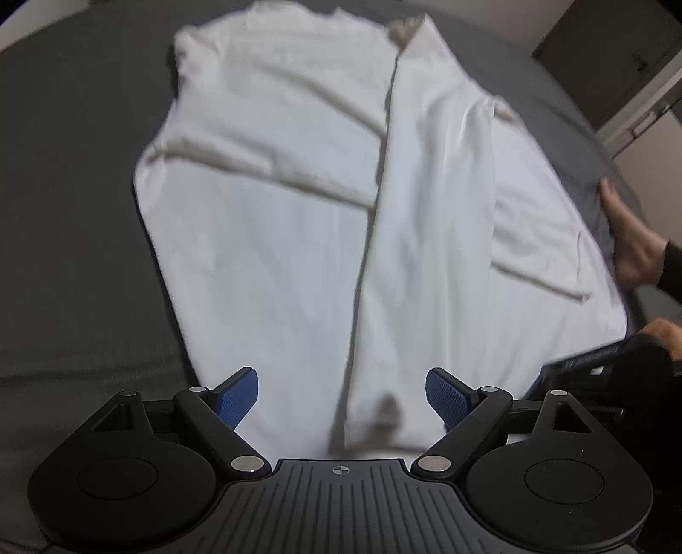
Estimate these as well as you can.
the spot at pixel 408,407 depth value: 19.4 centimeters.
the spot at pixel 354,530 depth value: 4.4 centimeters.
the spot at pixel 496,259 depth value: 27.3 centimeters.
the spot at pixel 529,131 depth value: 39.6 centimeters.
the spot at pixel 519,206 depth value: 31.2 centimeters.
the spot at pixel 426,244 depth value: 23.9 centimeters.
